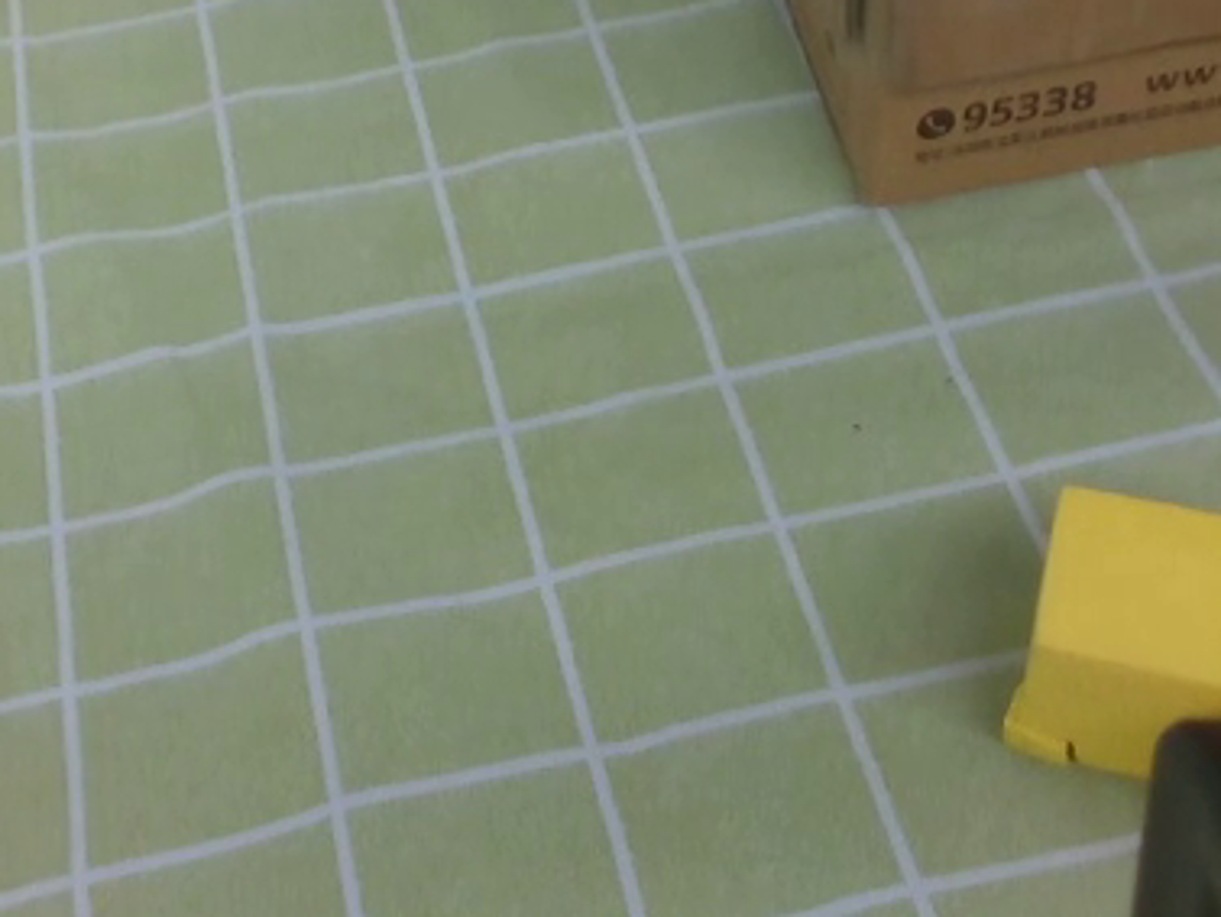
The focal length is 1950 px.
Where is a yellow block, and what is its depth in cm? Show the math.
Position in the image: (1151, 597)
Edge pixels: (1114, 769), (1169, 505)
Size in pixels = sqrt((1169 - 1114)**2 + (769 - 505)**2) = 270 px
Real size ~ 5.0 cm
Distance from the camera = focal length * real size / size in pixels = 1950 * 5.0 / 270 = 36.1 cm
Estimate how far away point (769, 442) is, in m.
0.43
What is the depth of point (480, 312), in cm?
45.9
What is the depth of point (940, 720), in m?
0.38
